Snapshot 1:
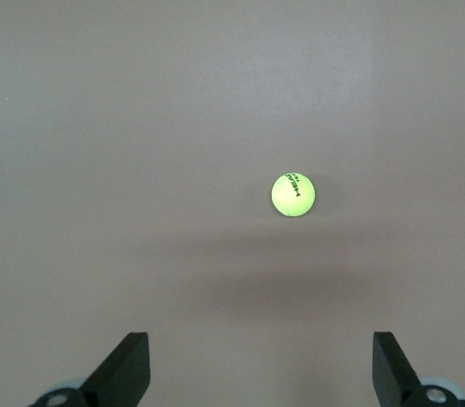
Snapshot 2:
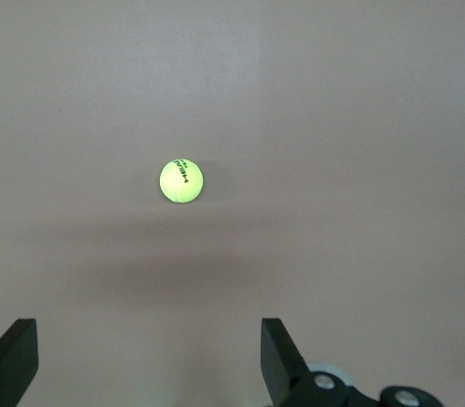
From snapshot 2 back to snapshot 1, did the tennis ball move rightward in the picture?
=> Yes
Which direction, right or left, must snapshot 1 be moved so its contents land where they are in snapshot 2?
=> Left
